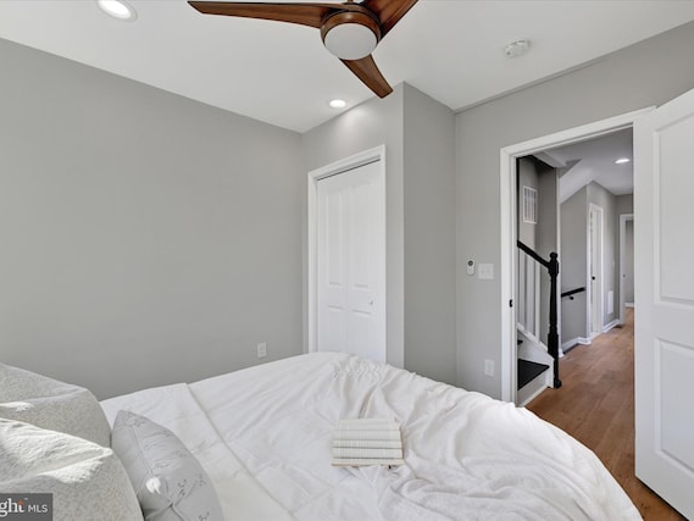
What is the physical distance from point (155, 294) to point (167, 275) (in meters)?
0.16

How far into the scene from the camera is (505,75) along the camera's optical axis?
7.08ft

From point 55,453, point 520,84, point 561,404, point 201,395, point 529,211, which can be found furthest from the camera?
point 529,211

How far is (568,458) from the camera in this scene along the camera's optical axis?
0.93m

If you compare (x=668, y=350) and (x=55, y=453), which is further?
(x=668, y=350)

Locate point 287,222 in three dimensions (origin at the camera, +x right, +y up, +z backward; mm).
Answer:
(-569, 366, -3127)

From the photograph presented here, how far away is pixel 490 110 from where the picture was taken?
8.17ft

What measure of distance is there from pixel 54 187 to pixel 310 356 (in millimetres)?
1890

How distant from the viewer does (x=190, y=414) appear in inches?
50.9

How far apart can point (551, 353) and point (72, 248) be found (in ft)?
13.5

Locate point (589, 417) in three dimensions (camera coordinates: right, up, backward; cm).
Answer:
(191, -124, -247)

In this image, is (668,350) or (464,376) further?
(464,376)

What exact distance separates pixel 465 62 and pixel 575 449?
7.03ft

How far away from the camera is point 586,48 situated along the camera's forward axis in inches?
73.1

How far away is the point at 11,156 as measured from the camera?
76.0 inches

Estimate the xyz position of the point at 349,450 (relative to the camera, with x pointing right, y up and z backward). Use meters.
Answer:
(0.01, -0.60, -1.02)

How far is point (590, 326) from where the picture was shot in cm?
488

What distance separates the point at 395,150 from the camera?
7.59 ft

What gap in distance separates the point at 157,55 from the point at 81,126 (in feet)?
2.23

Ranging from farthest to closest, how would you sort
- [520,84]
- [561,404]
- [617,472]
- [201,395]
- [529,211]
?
1. [529,211]
2. [561,404]
3. [520,84]
4. [617,472]
5. [201,395]

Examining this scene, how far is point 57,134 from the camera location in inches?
81.1

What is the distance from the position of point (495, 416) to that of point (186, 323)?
2.25 meters

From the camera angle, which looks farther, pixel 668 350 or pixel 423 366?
pixel 423 366
